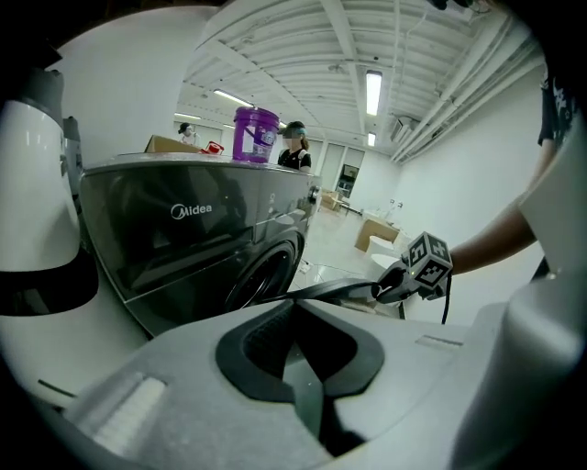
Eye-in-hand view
- Which of the spot at <358, 123> and the spot at <268, 214> is at the greater distance from the camera? Answer in a sentence.
- Of the spot at <358, 123> and the spot at <268, 214>, the more distant from the viewpoint is the spot at <358, 123>.
- At which pixel can you see a dark grey front-loading washing machine, and how far away, in cm? It may not be in the frame, in which case answer "NOT_FOUND".
- <183, 247>, 13.5cm
- Need to know if the spot at <249, 195> is further from the camera than the spot at <261, 153>. Reply YES or NO.
- NO
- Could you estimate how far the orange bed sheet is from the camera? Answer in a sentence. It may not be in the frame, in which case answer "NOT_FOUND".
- NOT_FOUND
- Point to a purple detergent tub, then give the depth in cm. It may not be in the frame, in which case answer "NOT_FOUND".
- <255, 133>, 37.7cm
